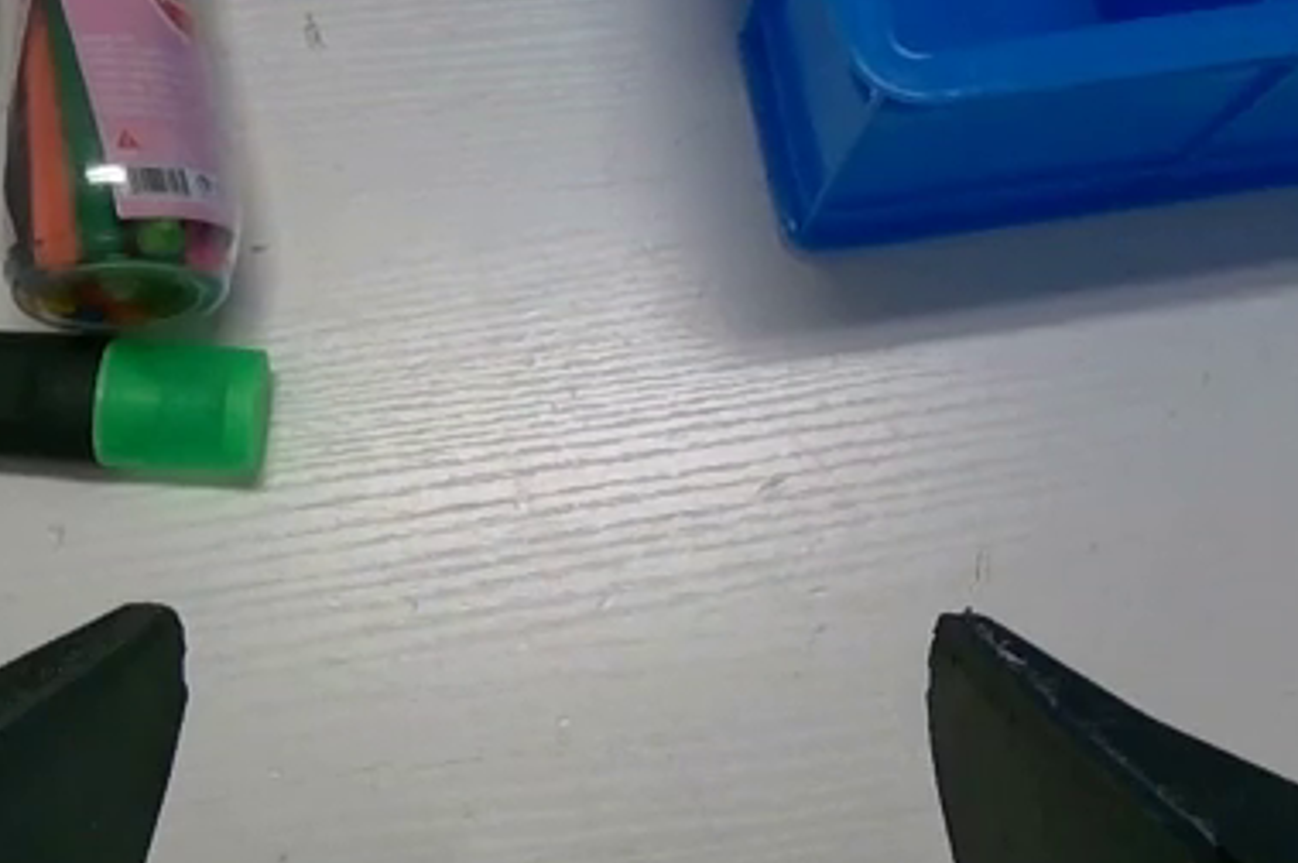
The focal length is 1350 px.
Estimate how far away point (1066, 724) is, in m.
0.107
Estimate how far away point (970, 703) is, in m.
0.133
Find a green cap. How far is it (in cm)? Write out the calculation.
Pixel: (179, 409)
Opposite edges: (93, 402), (264, 416)
Size in pixels = sqrt((264 - 93)**2 + (416 - 402)**2) = 172 px
Physical size ~ 3.4 cm
Distance = focal length * physical size / size in pixels = 1350 * 3.4 / 172 = 26.7 cm
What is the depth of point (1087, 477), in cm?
29.7
